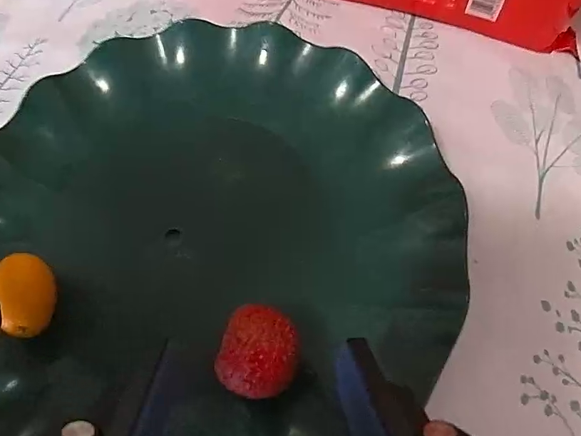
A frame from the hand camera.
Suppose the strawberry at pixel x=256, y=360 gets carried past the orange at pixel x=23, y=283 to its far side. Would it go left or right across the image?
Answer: left
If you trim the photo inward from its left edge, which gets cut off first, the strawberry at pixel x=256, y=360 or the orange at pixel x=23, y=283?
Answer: the orange
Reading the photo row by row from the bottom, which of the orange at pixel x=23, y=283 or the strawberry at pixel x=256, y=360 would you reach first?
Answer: the strawberry
